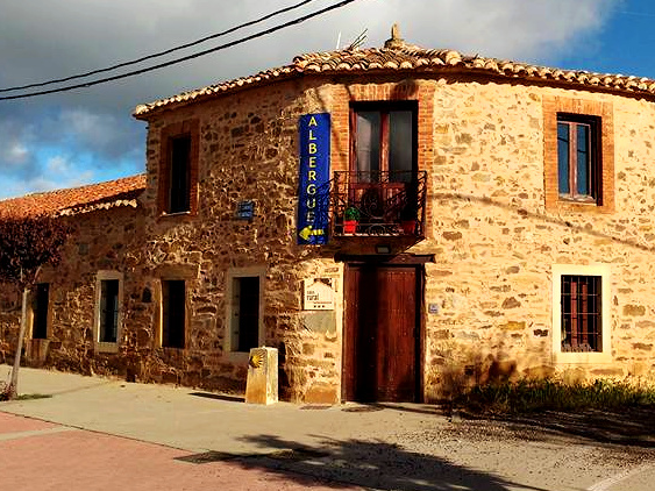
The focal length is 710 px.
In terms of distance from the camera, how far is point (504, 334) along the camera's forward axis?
11.3m

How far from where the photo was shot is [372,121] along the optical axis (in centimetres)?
1184

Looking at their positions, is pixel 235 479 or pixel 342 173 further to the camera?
pixel 342 173

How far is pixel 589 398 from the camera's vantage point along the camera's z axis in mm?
11092

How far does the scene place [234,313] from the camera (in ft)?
41.8

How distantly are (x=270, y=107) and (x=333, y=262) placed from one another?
2975 mm

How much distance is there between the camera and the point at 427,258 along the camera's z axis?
1129 centimetres

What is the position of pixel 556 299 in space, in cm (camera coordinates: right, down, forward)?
(379, 90, 1162)

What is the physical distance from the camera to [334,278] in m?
11.5

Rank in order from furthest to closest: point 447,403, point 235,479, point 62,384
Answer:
point 62,384
point 447,403
point 235,479

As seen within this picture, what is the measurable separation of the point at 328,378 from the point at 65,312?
25.6 feet

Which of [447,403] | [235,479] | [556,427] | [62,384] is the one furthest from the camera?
[62,384]

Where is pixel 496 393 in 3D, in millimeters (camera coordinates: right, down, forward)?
(2599, 2286, 10869)

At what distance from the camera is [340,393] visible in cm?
1128

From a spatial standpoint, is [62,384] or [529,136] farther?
[62,384]

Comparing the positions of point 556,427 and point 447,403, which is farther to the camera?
point 447,403

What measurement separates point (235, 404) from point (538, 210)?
19.2 feet

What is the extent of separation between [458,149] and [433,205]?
1019mm

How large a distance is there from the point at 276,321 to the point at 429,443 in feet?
14.2

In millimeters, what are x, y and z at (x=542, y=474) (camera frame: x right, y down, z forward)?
(2066, 2195, 6747)

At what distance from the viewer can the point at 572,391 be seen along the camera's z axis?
1118 centimetres

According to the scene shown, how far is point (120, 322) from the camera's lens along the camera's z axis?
1481 cm

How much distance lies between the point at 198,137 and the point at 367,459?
8024 millimetres
